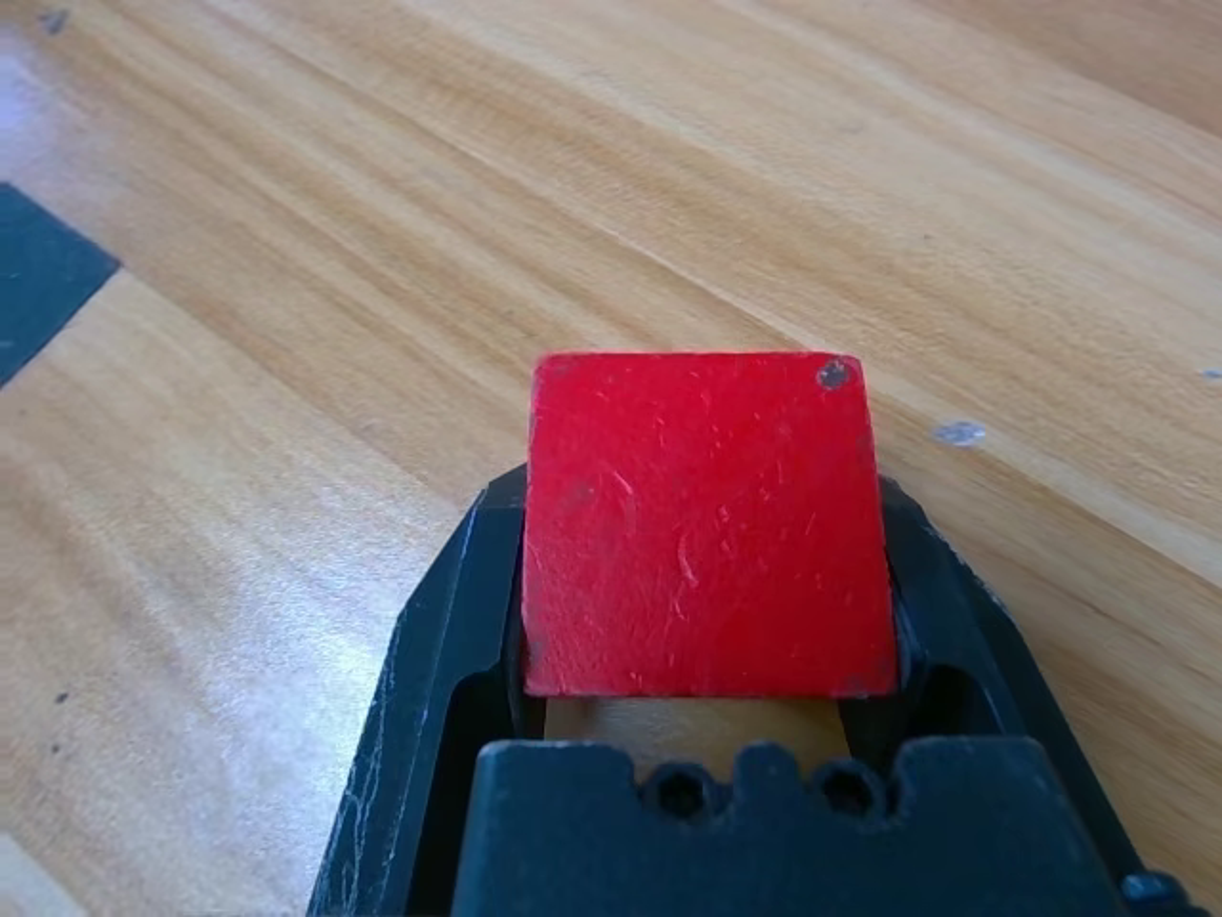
check: width of the red block @ [709, 520] < 2 centimetres?
Answer:
No.
